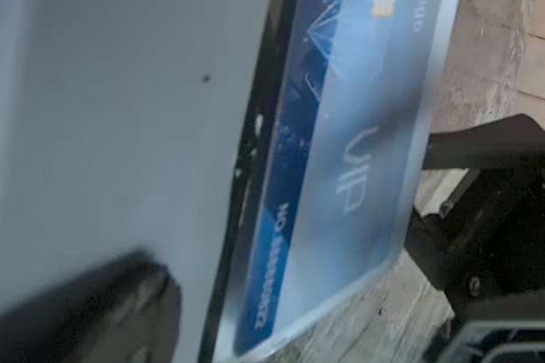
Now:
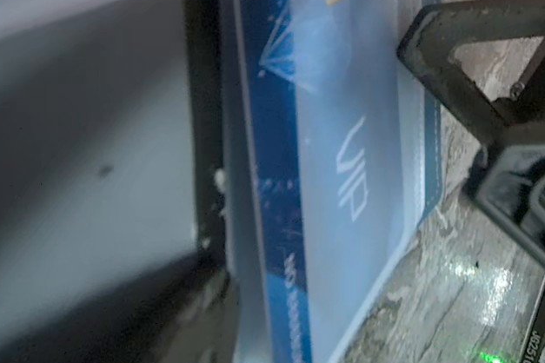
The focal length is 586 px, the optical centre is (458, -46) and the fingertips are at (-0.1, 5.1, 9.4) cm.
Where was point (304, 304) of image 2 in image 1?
[284, 254]
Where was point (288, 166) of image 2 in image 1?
[297, 126]
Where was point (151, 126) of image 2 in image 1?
[236, 57]
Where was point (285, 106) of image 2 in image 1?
[316, 76]
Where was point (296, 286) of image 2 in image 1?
[282, 234]
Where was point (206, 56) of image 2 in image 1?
[277, 17]
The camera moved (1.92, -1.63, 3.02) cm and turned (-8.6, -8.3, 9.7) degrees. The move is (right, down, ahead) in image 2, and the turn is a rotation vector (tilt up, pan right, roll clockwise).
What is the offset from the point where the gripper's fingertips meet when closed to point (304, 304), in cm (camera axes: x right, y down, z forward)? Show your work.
Match in image 1: (284, 254)
Lens distortion: small
Without the rotation = (284, 254) rotated by (8.6, 8.3, -9.7) degrees = (422, 160)
Shift in y = 160 - 304 = -144 px
Pixels from centre = 160 - (-46) = 206 px
Depth = (focal length · move down - pixels from centre · move ahead) / shift = (586 · (-1.63) - 206 · 3.02) / (-144) = (-955.18 - 622.12) / (-144) = -1577.3 / (-144) = 11.0 cm
Right of the camera ≈ -2.9 cm
Down from the camera ≈ 6.1 cm
From the fingertips = (right, down, depth) - fingertips = (-2.9, 6.1, 11.0) - (-0.1, 5.1, 9.4) = (-2.8, 1.0, 1.6) cm
Is that point where the fingertips would close? maybe
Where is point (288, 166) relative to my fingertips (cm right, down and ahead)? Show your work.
Match in image 1: (297, 126)
Lens distortion: small
Without the rotation = (297, 126) rotated by (8.6, 8.3, -9.7) degrees = (411, 47)
Shift in x = 411 - 288 = 123 px
Pixels from centre = 411 - 458 = -47 px
Depth = (focal length · move right - pixels from centre · move ahead) / shift = (586 · 1.92 - (-47) · 3.02) / 123 = (1125.12 - (-141.94)) / 123 = 1267.06 / 123 = 10.3 cm
Right of the camera ≈ -3.0 cm
Down from the camera ≈ 3.5 cm
From the fingertips = (right, down, depth) - fingertips = (-3.0, 3.5, 10.3) - (-0.1, 5.1, 9.4) = (-2.9, -1.6, 0.9) cm
Is that point where the fingertips would close? no
